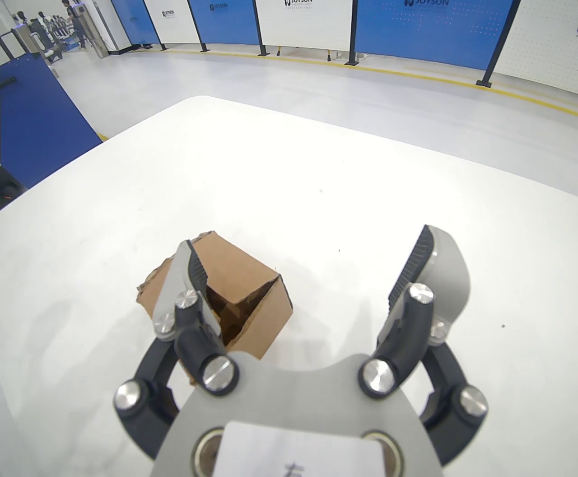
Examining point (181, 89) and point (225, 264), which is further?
point (181, 89)

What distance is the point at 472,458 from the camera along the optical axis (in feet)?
0.473

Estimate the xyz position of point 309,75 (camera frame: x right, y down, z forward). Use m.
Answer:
(0.124, -1.904, 2.595)

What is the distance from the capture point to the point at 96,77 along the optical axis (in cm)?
345.8

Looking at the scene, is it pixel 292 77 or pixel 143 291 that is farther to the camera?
pixel 292 77

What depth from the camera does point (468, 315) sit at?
0.685 feet

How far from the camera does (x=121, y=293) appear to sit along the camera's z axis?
0.239m

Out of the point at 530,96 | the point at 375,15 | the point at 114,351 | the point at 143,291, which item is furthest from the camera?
the point at 375,15

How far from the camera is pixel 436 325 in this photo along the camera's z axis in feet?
0.246

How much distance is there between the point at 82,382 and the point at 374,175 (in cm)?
43.7

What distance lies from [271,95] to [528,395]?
2.689m

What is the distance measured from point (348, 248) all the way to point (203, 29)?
17.078 feet

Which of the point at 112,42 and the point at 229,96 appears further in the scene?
the point at 112,42

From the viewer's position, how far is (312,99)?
215.4 cm

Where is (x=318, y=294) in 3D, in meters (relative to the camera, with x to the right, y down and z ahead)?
(0.022, 0.069, 0.229)

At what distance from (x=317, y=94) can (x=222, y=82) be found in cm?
133.6

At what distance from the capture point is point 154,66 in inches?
136.31

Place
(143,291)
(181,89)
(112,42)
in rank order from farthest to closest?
(112,42) > (181,89) > (143,291)

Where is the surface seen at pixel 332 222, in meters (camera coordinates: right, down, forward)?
(0.046, -0.010, 0.288)

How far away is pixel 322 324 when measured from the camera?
0.690ft

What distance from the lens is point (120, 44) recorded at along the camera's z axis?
445.2 centimetres

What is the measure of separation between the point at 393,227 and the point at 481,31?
2904 mm

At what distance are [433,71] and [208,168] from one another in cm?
316.7
